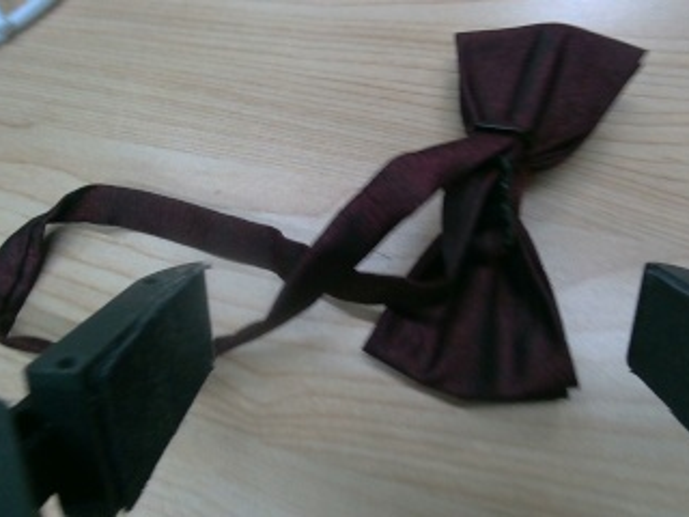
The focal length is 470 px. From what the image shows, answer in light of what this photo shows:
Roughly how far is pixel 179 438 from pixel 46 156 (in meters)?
0.120

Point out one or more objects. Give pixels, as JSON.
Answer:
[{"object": "dark red bow tie", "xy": [502, 216]}]

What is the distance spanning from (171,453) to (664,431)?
14.1cm

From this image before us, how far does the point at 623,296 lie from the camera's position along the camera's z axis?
131mm

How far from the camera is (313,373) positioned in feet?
0.469

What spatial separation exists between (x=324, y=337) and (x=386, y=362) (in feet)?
0.071

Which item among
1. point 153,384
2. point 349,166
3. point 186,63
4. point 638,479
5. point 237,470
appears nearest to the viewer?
point 153,384

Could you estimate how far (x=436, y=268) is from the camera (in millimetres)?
138

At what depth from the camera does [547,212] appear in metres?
0.143

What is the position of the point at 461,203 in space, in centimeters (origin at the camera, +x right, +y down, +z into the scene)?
(3.2, -1.5, 12.5)

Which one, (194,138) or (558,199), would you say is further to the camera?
(194,138)

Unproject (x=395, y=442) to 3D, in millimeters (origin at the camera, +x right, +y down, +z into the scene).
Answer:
(15, 53, 133)

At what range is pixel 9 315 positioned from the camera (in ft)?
0.546

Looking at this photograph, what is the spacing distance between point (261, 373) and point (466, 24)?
14.2 centimetres

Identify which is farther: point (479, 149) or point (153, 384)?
point (479, 149)

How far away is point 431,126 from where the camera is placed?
0.159 meters

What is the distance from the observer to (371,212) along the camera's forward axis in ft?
0.396

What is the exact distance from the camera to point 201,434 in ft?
0.474
